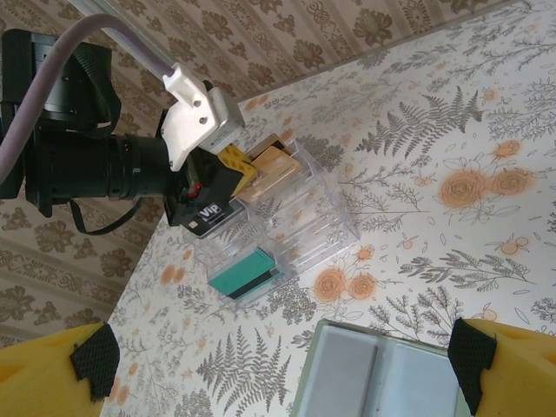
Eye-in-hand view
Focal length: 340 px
3D distance between the spot at (462, 103) and the spot at (467, 373) (cm) = 38.5
3D distance between the spot at (466, 119) and the spot at (36, 395) (cm) = 42.8
3D distance between the spot at (513, 162) and the spot at (144, 177) (cm) = 34.6
